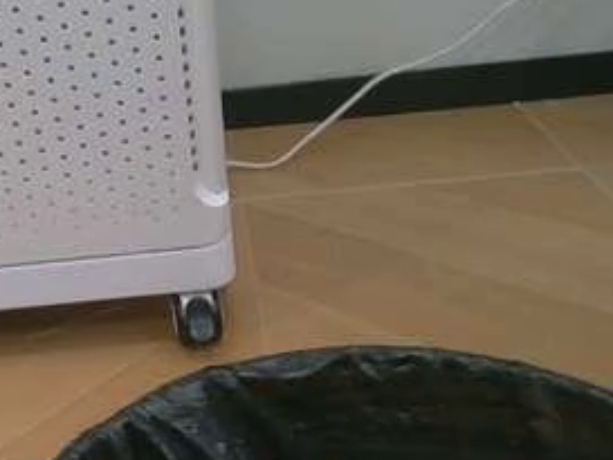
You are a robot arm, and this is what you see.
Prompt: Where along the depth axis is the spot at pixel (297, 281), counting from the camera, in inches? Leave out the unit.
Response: 36

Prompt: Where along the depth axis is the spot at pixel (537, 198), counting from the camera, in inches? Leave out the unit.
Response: 41

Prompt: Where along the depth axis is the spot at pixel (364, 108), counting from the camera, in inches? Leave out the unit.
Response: 51

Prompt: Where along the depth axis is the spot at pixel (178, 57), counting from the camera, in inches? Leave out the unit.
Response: 27

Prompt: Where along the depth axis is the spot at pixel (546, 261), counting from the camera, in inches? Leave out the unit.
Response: 37

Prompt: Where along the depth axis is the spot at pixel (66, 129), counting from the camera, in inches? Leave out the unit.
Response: 27

